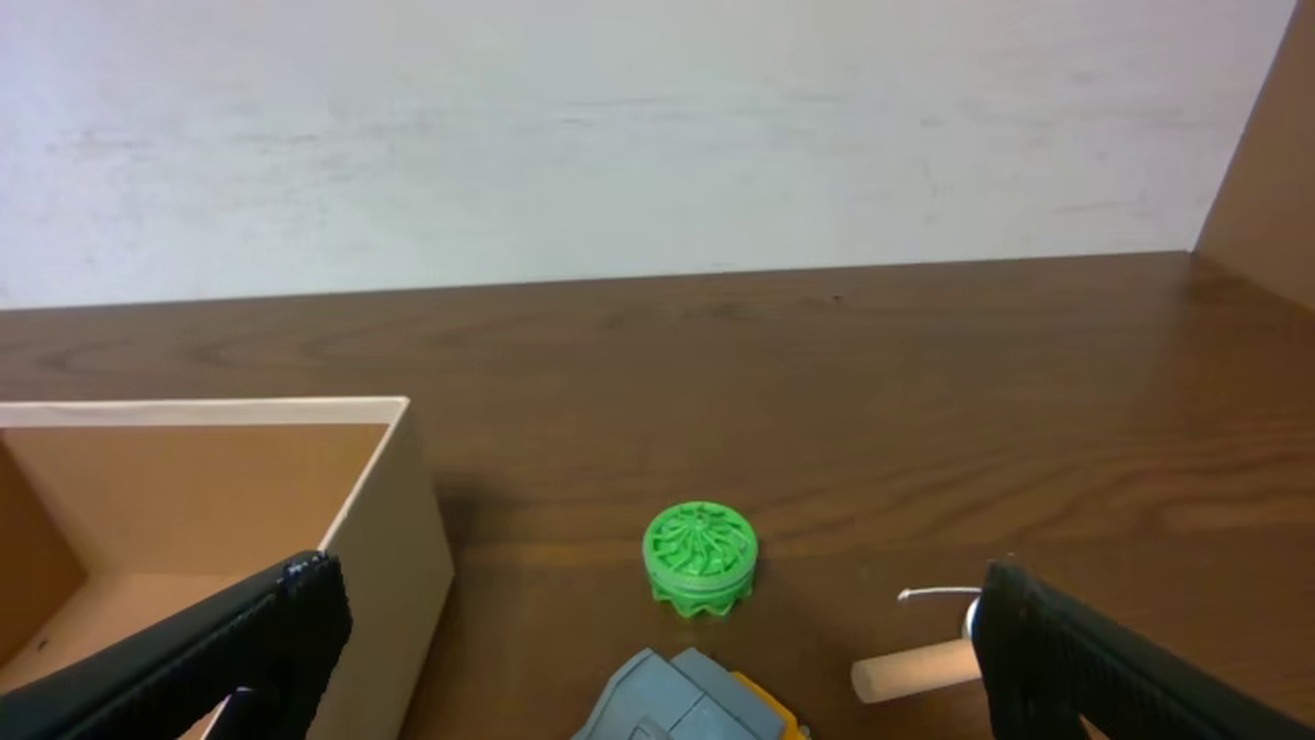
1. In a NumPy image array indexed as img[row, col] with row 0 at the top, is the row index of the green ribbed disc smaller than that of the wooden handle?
Yes
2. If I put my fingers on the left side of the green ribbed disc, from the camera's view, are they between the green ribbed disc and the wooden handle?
No
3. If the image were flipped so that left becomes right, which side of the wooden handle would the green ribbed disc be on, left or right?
Right
